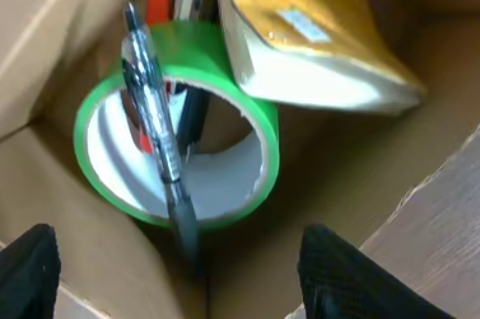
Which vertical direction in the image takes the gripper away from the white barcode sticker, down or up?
down
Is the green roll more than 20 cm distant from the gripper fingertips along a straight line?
No.
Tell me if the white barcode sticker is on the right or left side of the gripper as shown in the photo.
right
